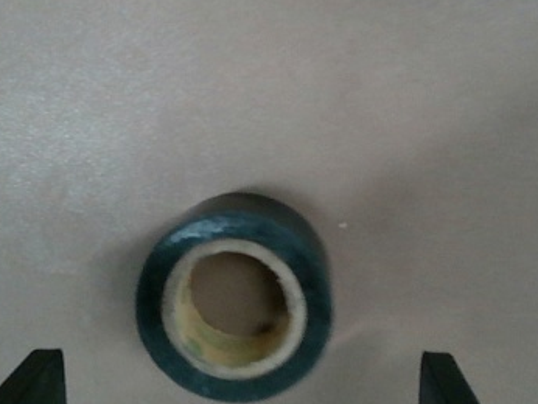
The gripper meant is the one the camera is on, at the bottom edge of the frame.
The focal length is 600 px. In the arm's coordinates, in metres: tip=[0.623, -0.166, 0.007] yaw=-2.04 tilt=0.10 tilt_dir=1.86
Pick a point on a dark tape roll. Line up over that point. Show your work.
Dark tape roll: pixel (237, 297)
Spot straight below the gripper: (242, 391)
Error right in the image ~ -0.002 m
Error up in the image ~ 0.025 m
Image right, in the arm's axes = (cos(yaw), sin(yaw)) = (cos(-2.04), sin(-2.04)) = (-0.452, -0.892)
Image up, in the arm's axes = (-sin(yaw), cos(yaw)) = (0.892, -0.452)
Move = error right * image right + error up * image up = -0.002 * (-0.452, -0.892) + 0.025 * (0.892, -0.452) = (0.023, -0.010) m
New position = tip + move = (0.623, -0.166) + (0.023, -0.010) = (0.646, -0.176) m
Distance to move = sqrt(0.023**2 + (-0.010)**2) = 0.025 m
Lined up before the move (within 0.02 m)? 0.025 >= 0.02, so no
